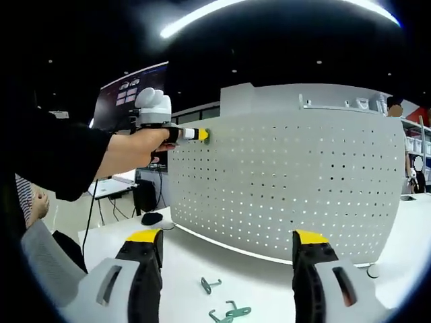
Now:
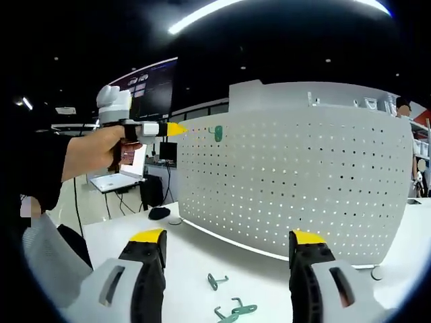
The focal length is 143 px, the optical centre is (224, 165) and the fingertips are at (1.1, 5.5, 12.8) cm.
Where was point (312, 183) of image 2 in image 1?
[301, 185]
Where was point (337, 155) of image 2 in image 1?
[326, 157]
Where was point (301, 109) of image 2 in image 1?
[292, 111]
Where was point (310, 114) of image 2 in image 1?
[300, 117]
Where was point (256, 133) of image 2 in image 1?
[245, 137]
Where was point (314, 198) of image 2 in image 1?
[304, 200]
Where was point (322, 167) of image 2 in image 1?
[312, 170]
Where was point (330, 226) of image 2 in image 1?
[322, 227]
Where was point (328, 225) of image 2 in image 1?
[320, 226]
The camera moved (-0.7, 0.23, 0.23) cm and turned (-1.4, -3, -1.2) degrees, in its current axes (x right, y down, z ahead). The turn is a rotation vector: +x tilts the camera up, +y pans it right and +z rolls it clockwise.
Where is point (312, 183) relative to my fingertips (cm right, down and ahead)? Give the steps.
Match in image 1: (301, 185)
Lens distortion: too large to triangulate
Depth by eye ≈ 25.3 cm
Right of the camera ≈ 18.2 cm
Down from the camera ≈ 3.8 cm
Offset = (right, down, depth) - fingertips = (18.2, 3.8, 25.3) - (1.1, 5.5, 12.8) = (17.1, -1.7, 12.5) cm
Between the fingers? no
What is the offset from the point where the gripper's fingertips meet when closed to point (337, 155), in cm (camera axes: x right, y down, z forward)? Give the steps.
Match in image 1: (326, 157)
Lens distortion: too large to triangulate
Depth by eye ≈ 21.8 cm
Right of the camera ≈ 22.5 cm
Down from the camera ≈ -1.9 cm
Offset = (right, down, depth) - fingertips = (22.5, -1.9, 21.8) - (1.1, 5.5, 12.8) = (21.4, -7.4, 9.0) cm
Between the fingers? no
